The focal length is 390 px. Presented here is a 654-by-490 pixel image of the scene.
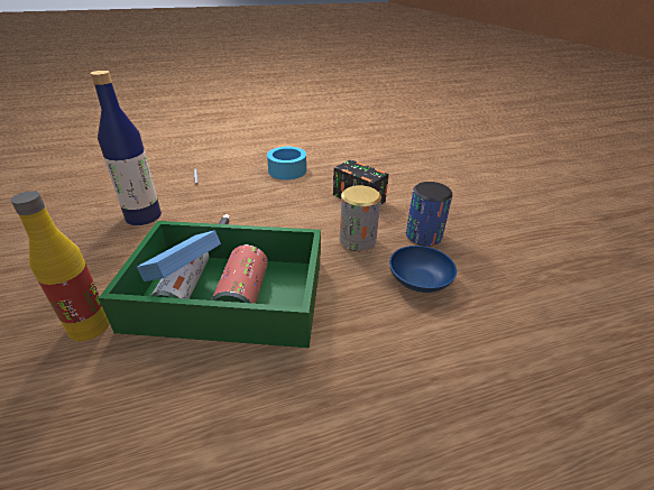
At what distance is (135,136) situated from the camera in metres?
0.735

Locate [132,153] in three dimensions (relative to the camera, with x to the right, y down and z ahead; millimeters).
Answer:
(-374, -177, 740)

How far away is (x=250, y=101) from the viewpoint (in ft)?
5.007

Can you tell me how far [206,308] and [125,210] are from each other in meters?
0.399

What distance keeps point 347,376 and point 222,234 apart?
33.5 centimetres

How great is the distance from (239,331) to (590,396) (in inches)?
18.98

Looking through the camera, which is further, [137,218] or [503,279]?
[137,218]

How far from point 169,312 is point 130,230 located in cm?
34.1

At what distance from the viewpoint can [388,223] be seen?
0.847 m

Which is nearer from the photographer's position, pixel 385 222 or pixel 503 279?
pixel 503 279

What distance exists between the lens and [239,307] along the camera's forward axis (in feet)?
1.767

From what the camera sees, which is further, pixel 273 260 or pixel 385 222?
pixel 385 222

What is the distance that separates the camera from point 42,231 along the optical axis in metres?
0.480

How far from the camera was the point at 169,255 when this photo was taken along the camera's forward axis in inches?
22.57

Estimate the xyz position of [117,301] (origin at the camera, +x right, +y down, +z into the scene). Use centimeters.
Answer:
(-29.7, 7.9, 54.8)

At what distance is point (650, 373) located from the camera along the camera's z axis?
558 mm

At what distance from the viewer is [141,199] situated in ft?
2.607
